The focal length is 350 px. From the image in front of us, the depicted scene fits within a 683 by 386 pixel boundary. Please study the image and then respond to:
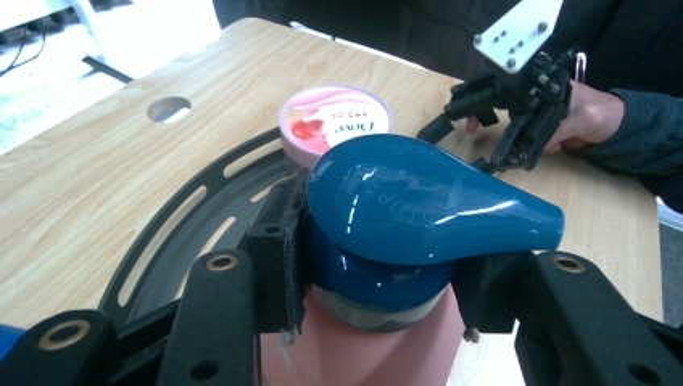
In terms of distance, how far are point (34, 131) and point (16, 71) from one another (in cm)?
46.1

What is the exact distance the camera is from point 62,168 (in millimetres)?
347

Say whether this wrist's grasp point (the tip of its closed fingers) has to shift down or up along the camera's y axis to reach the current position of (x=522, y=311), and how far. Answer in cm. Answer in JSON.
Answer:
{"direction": "down", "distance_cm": 1.8}

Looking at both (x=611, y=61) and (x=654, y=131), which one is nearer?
(x=654, y=131)

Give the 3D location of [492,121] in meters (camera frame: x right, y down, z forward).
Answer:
(0.160, -0.077, 0.371)

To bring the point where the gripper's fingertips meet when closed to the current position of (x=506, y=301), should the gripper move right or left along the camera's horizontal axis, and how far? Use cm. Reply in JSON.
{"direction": "right", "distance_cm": 2.8}

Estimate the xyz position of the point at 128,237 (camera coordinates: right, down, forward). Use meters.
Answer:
(-0.184, 0.038, 0.298)

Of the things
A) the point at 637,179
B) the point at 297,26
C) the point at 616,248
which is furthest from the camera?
the point at 297,26

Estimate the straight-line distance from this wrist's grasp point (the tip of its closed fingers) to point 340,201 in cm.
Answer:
3.7

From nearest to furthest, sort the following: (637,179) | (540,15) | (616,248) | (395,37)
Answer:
(540,15)
(616,248)
(637,179)
(395,37)

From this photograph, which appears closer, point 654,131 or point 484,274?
point 484,274

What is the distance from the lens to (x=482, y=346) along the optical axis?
250 millimetres

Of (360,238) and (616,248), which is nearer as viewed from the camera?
(360,238)

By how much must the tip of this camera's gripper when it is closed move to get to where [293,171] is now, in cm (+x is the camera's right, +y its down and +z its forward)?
(-5.1, -2.7, 19.0)

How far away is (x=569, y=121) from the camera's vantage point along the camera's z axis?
313 mm

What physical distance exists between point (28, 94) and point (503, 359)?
6.044 feet

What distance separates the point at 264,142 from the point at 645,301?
349 mm

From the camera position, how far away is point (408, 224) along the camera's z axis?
0.243 feet

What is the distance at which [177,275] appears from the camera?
0.28 metres

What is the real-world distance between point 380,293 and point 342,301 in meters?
0.01

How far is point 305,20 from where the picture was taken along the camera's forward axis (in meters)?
1.48

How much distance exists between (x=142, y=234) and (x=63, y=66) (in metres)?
1.75

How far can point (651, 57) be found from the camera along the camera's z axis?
0.90 metres

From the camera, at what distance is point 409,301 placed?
8.6 centimetres

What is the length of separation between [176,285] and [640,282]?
377 mm

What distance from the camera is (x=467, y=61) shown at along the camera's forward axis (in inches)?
48.81

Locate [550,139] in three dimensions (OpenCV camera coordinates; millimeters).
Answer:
(183, -48, 306)
